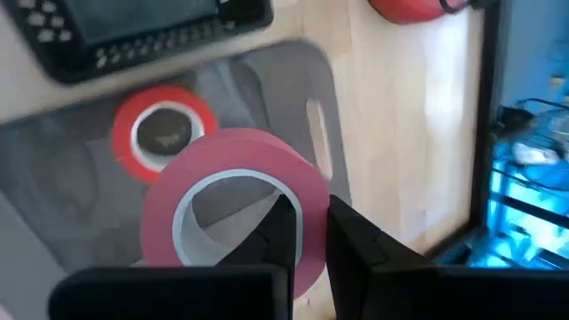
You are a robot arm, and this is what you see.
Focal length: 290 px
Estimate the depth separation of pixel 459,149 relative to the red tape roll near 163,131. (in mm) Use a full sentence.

Pixel 459,149 sits deeper in the scene than the red tape roll near 163,131, by 188 mm.

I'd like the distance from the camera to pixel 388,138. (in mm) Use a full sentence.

Looking through the camera, pixel 388,138 is about 315 mm away.

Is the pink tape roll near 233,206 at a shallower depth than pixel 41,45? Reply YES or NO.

NO

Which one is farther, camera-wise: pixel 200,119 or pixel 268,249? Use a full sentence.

Between pixel 200,119 and pixel 268,249, the object deeper in the scene is pixel 200,119.

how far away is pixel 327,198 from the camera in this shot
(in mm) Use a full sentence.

Pixel 327,198 sits 92 mm from the camera.

